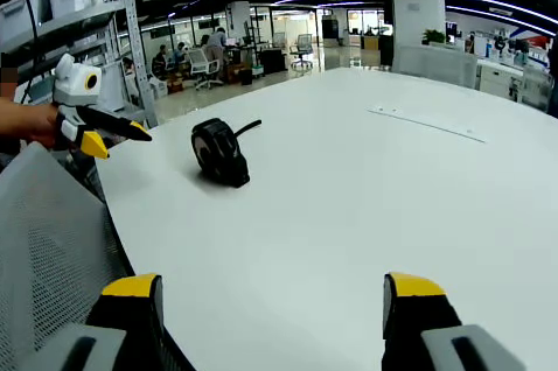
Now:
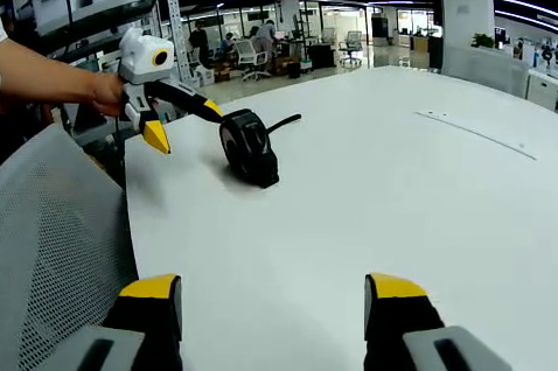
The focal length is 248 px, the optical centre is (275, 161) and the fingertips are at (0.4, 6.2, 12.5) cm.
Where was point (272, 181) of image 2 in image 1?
[244, 182]
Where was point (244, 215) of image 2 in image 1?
[223, 212]
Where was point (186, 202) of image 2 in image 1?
[167, 206]
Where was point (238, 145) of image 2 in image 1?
[212, 151]
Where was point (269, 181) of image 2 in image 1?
[241, 181]
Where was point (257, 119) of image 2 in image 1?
[226, 126]
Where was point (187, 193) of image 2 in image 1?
[164, 197]
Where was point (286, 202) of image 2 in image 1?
[259, 202]
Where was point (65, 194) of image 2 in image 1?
[56, 207]
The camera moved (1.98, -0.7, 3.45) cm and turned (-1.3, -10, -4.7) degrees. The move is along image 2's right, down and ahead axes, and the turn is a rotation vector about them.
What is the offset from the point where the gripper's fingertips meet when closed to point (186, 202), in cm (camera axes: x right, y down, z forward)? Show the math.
In image 1: (167, 206)
Lens distortion: too large to triangulate
Depth by eye ~ 30.1 cm
Right of the camera ~ -11.4 cm
Down from the camera ~ 5.3 cm
Offset = (right, down, depth) - fingertips = (-11.4, 5.3, 30.1) - (0.4, 6.2, 12.5) = (-11.8, -0.9, 17.6) cm
Between the fingers? no
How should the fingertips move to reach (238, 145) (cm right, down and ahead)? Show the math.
In image 1: (212, 151)
Lens distortion: too large to triangulate
Depth by eye ~ 30.4 cm
Right of the camera = (x - centre x) * depth / focal length = (238 - 275) * 30.4 / 248 = -4.5 cm
Down from the camera = (y - centre y) * depth / focal length = (145 - 161) * 30.4 / 248 = -2.0 cm
Offset = (right, down, depth) - fingertips = (-4.5, -2.0, 30.4) - (0.4, 6.2, 12.5) = (-4.9, -8.2, 17.9) cm
Between the fingers? no
